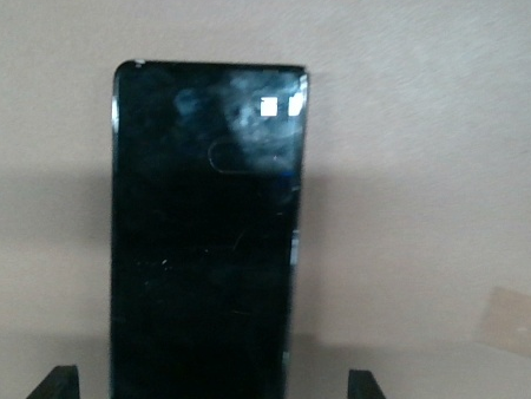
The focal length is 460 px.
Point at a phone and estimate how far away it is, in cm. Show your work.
Position in the image: (209, 136)
Endpoints: (112, 257), (294, 268)
Size in the image = sqrt((294 - 112)^2 + (268 - 257)^2) = 182 px
True size ≈ 6.3 cm
Distance from the camera = focal length * true size / size in the image = 460 * 6.3 / 182 = 15.9 cm
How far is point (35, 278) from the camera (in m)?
0.197
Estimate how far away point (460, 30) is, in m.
0.165
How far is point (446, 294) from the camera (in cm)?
18.1
